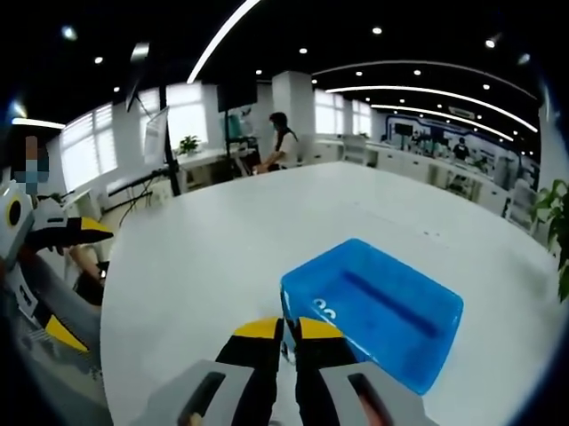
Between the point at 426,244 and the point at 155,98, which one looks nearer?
the point at 426,244

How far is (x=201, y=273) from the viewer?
0.836 ft

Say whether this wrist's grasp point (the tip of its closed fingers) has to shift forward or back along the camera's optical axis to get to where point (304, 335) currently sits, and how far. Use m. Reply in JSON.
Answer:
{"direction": "back", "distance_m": 0.045}

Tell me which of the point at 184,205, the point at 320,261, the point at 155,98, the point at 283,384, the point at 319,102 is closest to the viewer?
the point at 283,384

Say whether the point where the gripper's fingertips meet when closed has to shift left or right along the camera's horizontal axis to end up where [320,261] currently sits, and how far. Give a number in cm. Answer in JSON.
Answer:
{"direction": "right", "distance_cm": 3.3}

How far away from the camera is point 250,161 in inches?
89.56

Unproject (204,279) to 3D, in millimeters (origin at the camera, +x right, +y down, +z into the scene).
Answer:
(-117, 74, 246)

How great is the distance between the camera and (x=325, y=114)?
478.7 cm

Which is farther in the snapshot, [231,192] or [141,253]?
[231,192]

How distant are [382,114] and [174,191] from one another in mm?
6304

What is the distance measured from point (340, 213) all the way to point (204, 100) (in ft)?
15.316

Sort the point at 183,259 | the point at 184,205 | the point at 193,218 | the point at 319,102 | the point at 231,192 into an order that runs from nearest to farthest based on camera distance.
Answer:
the point at 183,259
the point at 193,218
the point at 184,205
the point at 231,192
the point at 319,102

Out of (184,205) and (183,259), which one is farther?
(184,205)

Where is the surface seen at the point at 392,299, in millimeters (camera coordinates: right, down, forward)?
(129, 87, 191)

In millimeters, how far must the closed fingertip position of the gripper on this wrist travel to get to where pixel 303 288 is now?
75

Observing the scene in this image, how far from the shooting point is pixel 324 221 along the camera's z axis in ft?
1.283

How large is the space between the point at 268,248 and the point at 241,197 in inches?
11.02

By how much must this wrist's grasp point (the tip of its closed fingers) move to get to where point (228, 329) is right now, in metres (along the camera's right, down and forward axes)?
(-0.066, 0.049, 0.051)

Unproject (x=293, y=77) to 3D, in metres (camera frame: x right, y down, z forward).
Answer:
(0.166, -3.393, 3.243)

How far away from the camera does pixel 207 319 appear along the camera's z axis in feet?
0.612

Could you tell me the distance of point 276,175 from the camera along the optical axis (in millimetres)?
764

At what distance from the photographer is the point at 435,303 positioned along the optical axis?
146 millimetres

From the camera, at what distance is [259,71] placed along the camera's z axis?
3212 mm

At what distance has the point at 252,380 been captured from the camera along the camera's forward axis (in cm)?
4.6

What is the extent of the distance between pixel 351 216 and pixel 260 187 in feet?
1.090

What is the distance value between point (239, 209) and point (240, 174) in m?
2.012

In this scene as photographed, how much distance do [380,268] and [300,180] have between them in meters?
0.527
